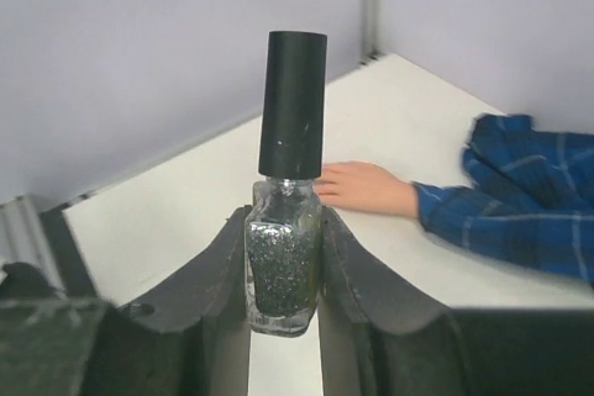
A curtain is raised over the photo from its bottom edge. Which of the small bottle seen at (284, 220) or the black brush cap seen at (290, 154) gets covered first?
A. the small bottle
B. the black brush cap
A
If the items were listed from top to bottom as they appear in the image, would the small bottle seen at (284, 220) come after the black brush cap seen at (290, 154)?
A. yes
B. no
A
